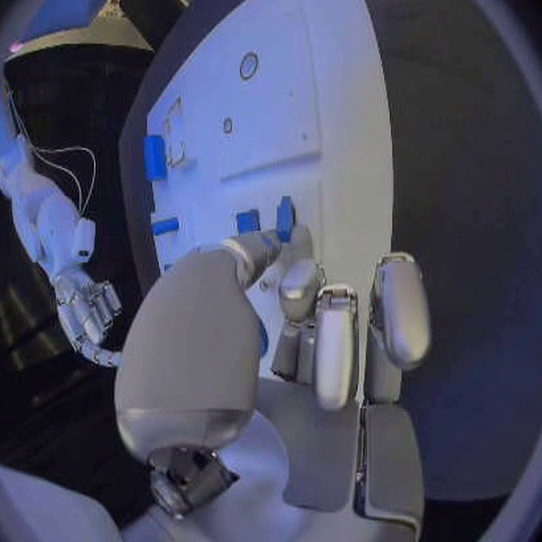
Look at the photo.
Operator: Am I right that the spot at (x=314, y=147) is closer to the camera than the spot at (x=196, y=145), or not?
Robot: yes
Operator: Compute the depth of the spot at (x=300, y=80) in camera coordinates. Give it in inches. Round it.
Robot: 4 inches
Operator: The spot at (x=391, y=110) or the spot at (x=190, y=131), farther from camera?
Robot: the spot at (x=190, y=131)
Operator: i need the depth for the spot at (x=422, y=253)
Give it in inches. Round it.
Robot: 4 inches
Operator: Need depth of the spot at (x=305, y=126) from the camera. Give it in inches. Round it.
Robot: 4 inches
